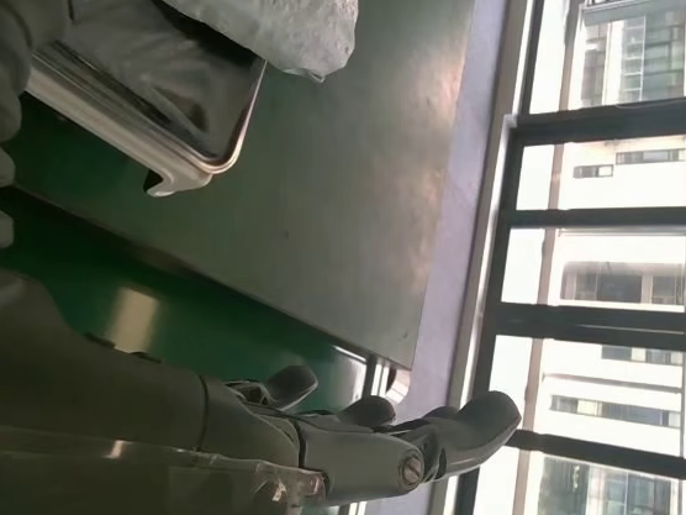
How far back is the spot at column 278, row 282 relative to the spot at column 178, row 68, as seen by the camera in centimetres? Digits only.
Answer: 16.3
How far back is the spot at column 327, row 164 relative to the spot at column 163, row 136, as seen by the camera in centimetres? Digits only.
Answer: 21.8
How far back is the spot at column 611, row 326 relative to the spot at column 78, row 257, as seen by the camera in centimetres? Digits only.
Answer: 160.9
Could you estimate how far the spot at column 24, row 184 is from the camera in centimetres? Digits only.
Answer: 25.9
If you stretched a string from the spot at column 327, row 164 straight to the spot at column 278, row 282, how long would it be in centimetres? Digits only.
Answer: 11.3
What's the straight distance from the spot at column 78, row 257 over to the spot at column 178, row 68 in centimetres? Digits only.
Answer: 13.3
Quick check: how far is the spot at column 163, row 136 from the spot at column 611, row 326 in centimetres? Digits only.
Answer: 202.6
